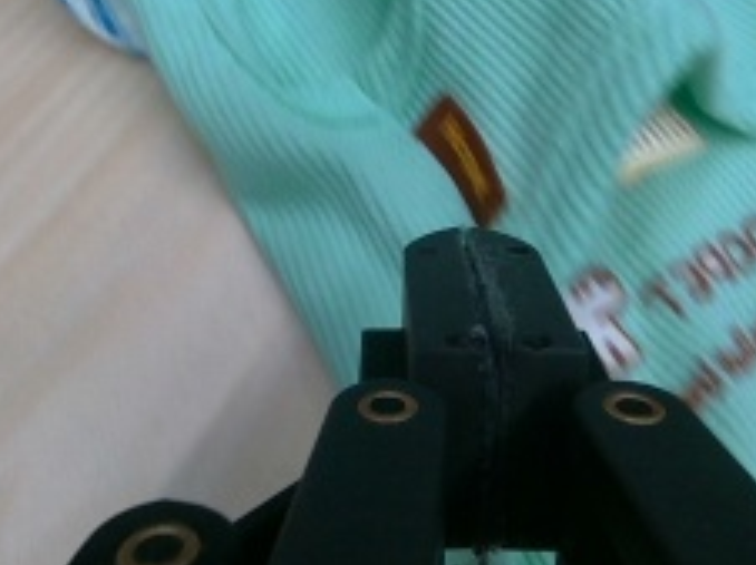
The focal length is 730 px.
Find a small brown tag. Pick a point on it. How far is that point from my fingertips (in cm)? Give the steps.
Where the fingertips would meet: pixel (463, 292), depth ≈ 11.4 cm
Small brown tag: pixel (446, 135), depth ≈ 16.3 cm
Forward = object depth - fingertip depth = 16.3 - 11.4 = 4.9 cm
Right of the fingertips ≈ 0.0 cm
Down from the fingertips ≈ -3.2 cm
Straight-line distance = √(forward² + right² + down²) = √(4.9² + 0.0² + (-3.2)²) = 5.9 cm
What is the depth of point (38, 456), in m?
0.14
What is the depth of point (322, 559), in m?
0.05
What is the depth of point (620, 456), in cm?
6.2
